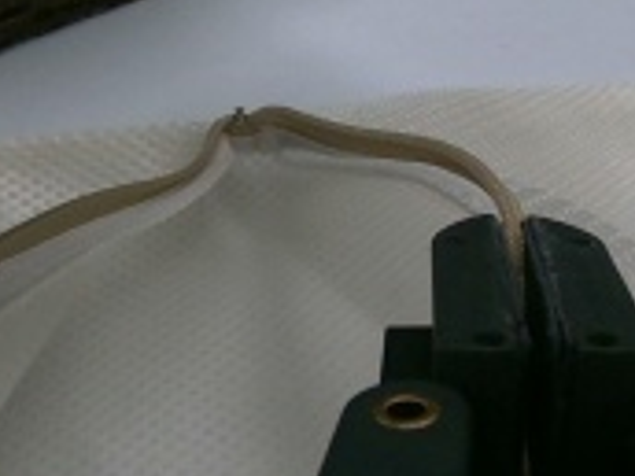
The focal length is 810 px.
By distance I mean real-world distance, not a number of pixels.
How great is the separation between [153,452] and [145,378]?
0.02 meters

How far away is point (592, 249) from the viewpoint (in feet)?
0.32

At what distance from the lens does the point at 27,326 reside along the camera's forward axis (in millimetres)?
215

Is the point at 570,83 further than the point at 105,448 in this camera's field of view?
Yes

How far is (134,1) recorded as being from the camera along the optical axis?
0.36m

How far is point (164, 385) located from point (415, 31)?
0.20 metres

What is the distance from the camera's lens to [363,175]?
0.24m

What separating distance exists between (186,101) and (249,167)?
6.9cm

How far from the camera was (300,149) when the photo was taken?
252mm

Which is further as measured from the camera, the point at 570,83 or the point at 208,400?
the point at 570,83

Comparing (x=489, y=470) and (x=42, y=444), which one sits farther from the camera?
(x=42, y=444)

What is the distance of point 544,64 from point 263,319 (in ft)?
0.56

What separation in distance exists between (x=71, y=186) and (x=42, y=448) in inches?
3.23

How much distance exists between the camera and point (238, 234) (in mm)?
233

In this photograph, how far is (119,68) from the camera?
32.5 cm

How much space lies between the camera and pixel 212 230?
23.4 centimetres

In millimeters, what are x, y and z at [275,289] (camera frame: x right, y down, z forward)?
(-10, 14, 217)

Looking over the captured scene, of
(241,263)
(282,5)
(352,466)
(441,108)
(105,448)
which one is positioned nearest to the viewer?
(352,466)

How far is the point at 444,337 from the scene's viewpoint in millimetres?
80

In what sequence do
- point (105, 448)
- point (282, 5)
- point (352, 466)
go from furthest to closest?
point (282, 5)
point (105, 448)
point (352, 466)

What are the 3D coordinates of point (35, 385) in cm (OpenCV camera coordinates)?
(-6.6, 3.5, 20.2)

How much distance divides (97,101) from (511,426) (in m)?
0.26

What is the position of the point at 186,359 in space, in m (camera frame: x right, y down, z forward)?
(-0.031, 0.030, 0.203)
